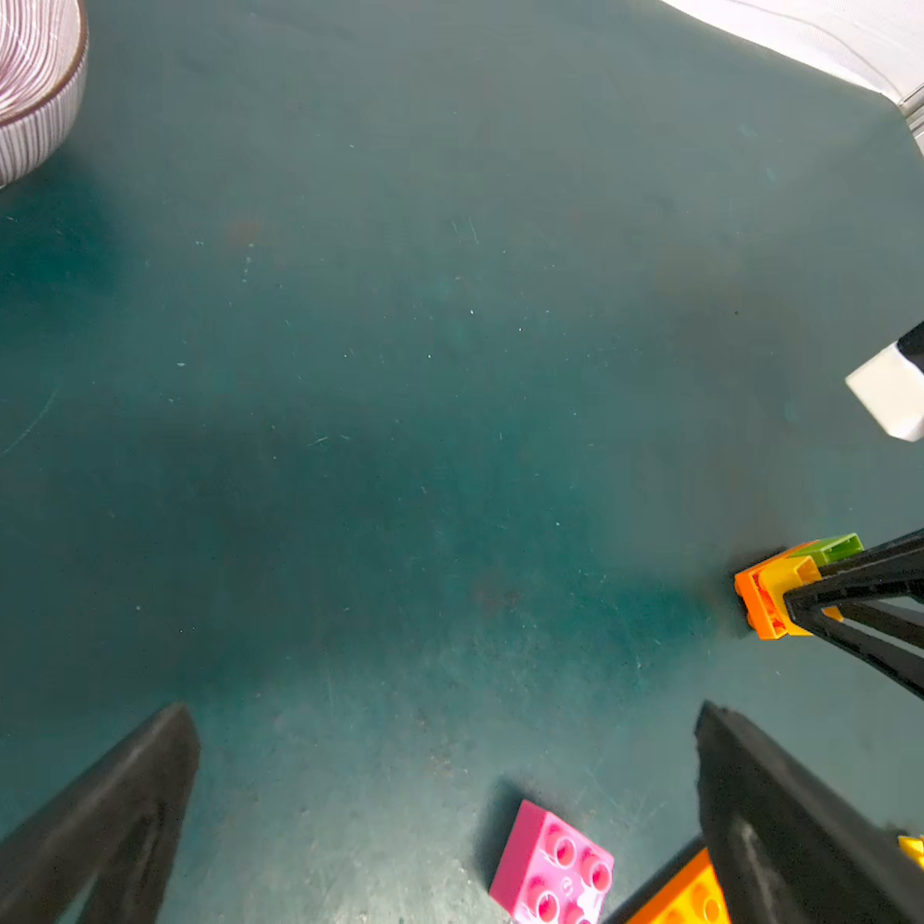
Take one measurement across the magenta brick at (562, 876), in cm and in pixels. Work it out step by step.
Physical size ≈ 3.6 cm
Edges: (503, 854), (606, 892)
Size in the image = sqrt((606 - 503)^2 + (892 - 854)^2) = 110 px
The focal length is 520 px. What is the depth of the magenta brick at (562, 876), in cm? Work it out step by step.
Distance from the camera = focal length * physical size / size in the image = 520 * 3.6 / 110 = 17.0 cm
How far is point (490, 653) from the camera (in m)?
0.210
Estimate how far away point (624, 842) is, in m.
0.205
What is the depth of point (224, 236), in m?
0.225
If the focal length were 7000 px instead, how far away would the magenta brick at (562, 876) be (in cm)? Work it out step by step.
Distance from the camera = focal length * physical size / size in the image = 7000 * 3.6 / 110 = 229.1 cm
